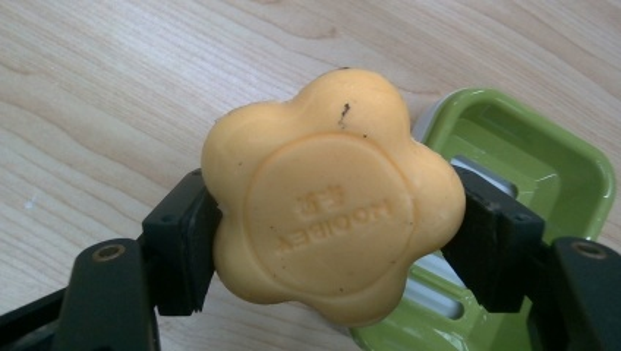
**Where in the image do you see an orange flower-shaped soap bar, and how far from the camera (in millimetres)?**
(x=333, y=201), 64 mm

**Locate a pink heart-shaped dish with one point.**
Not visible

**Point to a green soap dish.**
(x=511, y=168)

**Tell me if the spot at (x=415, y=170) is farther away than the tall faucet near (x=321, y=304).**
Not in this picture

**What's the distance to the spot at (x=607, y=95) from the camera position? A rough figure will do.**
188 mm

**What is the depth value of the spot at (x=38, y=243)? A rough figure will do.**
150 mm

